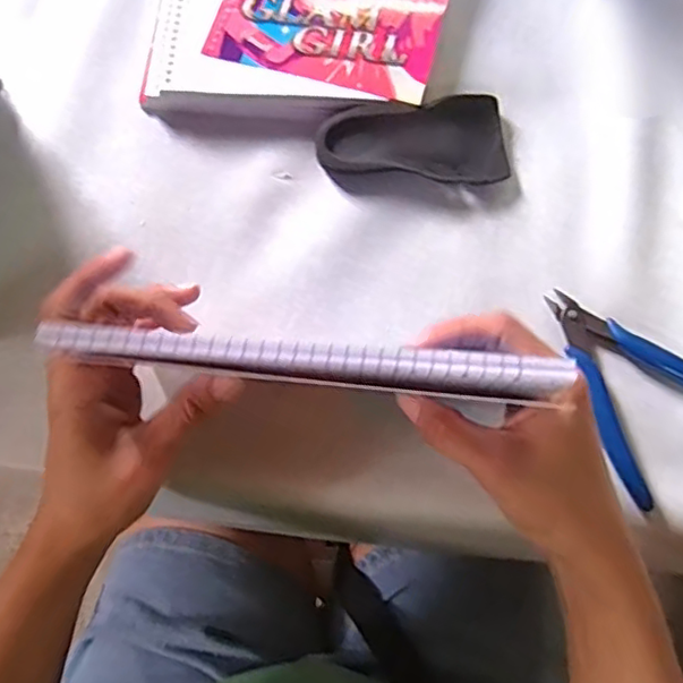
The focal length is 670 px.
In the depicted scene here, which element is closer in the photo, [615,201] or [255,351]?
[255,351]

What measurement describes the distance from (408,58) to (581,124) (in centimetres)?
12.3

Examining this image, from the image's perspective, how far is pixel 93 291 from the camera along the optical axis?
30.5 cm

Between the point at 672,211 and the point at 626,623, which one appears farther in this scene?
the point at 672,211

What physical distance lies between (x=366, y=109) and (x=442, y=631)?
1.173ft

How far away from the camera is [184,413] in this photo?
30.5cm

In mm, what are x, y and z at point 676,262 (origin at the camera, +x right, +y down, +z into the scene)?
(204, -49, 404)

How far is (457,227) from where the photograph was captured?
0.413 metres

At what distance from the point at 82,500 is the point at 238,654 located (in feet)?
0.759

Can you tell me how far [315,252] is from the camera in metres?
0.409

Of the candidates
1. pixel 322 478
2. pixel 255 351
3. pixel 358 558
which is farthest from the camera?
pixel 358 558

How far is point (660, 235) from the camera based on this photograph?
1.335 feet

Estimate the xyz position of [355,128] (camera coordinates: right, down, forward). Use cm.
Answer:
(0.9, -13.5, 40.8)

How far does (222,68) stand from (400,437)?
255 mm

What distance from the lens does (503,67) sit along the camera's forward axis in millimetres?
433

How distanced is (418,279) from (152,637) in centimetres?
30.8

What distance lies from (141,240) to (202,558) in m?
0.249

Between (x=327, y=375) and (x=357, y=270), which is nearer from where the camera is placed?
(x=327, y=375)

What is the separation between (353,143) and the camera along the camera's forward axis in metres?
0.410

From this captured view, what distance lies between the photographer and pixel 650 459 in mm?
381

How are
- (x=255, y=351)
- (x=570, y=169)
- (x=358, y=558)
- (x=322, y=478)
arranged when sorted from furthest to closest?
(x=358, y=558) > (x=570, y=169) > (x=322, y=478) > (x=255, y=351)

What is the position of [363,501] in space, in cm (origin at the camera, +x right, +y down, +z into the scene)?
(1.2, 8.7, 38.9)

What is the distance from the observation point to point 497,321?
307mm
